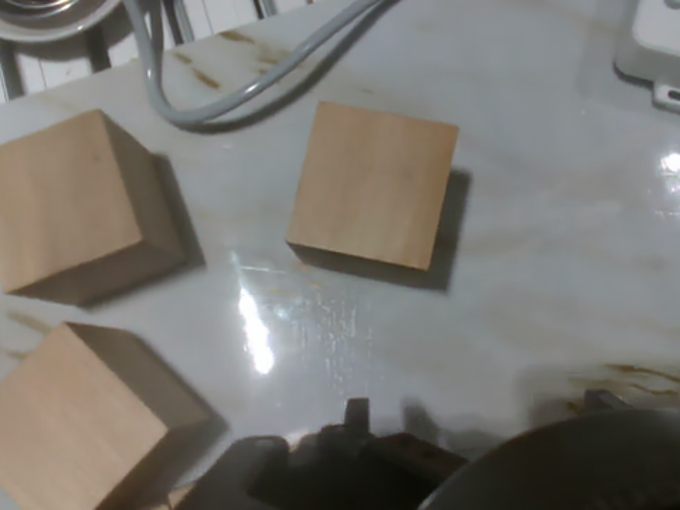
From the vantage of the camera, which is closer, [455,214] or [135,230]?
[135,230]

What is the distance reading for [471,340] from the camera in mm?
297

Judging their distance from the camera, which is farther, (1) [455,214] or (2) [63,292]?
(1) [455,214]

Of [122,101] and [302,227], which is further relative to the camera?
[122,101]

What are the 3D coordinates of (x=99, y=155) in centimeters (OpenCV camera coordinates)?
(-9.7, -4.0, 26.5)

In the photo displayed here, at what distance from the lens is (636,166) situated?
0.306m

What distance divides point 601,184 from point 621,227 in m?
0.023

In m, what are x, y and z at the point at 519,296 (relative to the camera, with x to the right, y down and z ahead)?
(0.085, 0.020, 0.299)

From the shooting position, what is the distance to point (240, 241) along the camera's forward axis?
31.3cm

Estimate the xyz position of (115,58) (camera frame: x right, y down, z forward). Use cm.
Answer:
(-11.6, -10.1, 33.8)

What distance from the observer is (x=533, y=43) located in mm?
321

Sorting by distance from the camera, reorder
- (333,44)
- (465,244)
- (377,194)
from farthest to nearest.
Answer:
(333,44) > (465,244) > (377,194)

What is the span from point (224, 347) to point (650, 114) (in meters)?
0.236

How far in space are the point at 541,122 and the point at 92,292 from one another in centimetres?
22.9

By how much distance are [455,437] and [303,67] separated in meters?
0.195

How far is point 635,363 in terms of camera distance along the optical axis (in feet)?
0.952

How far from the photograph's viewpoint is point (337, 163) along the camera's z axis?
256 millimetres

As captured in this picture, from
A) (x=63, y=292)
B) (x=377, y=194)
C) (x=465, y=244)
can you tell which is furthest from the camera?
(x=465, y=244)

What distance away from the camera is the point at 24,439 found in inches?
9.70

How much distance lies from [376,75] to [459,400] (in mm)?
164

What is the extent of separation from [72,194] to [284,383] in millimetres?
123

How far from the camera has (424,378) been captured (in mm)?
296

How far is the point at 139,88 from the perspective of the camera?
0.331 metres
